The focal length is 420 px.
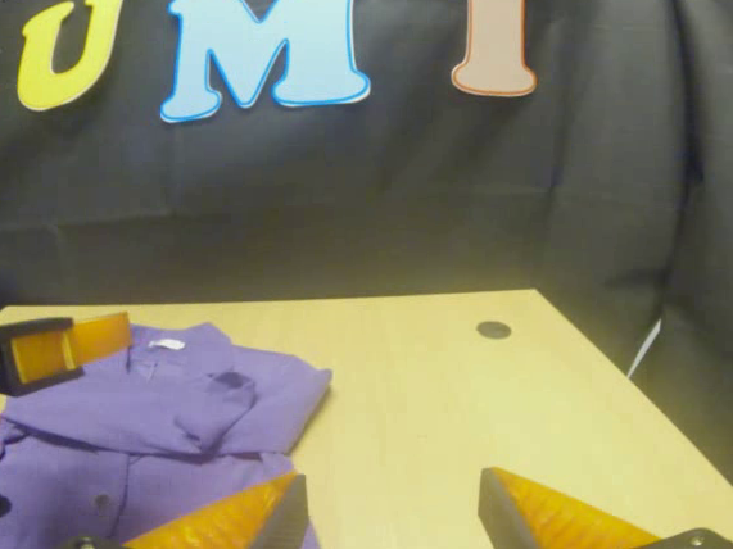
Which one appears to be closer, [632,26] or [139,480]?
[139,480]

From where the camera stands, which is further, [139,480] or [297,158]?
[297,158]

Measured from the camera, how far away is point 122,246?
63.0cm

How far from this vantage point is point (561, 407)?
1.286 ft

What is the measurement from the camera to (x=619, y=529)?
0.259 feet

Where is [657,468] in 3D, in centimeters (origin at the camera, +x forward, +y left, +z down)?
(28.2, -28.3, 21.4)

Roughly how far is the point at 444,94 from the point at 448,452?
0.54 metres

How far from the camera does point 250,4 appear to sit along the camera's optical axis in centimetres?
49.8

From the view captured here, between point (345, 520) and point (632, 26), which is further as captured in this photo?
point (632, 26)

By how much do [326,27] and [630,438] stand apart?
2.360 ft

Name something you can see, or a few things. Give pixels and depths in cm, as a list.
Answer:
- creased black cloth wall (656, 177): 53.3 cm

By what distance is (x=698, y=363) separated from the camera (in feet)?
1.64

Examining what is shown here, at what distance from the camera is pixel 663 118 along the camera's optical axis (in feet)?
1.65

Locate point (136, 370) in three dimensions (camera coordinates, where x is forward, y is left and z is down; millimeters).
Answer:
(450, 293, 133)

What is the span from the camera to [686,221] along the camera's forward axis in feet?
1.74

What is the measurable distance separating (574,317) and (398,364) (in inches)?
14.79

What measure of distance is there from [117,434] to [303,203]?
0.45 metres

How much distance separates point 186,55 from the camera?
525mm
